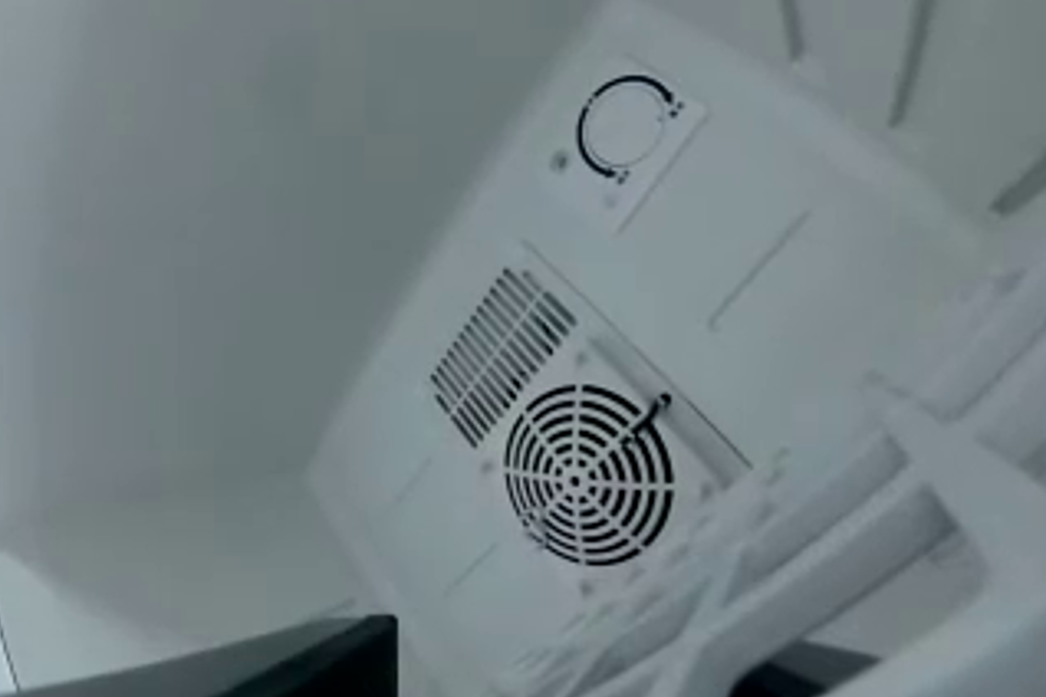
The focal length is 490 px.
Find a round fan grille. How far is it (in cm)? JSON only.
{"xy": [590, 471], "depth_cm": 20.6}
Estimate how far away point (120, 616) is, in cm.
19.0
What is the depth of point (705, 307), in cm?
18.4
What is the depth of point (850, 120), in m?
0.142
